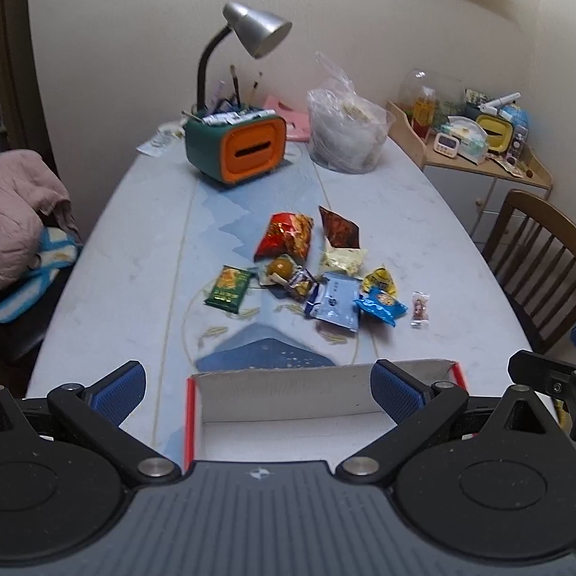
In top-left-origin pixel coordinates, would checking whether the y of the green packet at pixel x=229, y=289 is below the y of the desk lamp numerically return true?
No
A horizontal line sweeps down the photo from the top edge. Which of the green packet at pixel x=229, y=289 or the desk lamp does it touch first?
The desk lamp
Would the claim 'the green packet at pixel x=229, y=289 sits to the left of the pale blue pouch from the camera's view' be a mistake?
No
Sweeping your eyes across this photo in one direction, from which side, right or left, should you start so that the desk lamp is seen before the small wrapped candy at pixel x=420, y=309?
Left
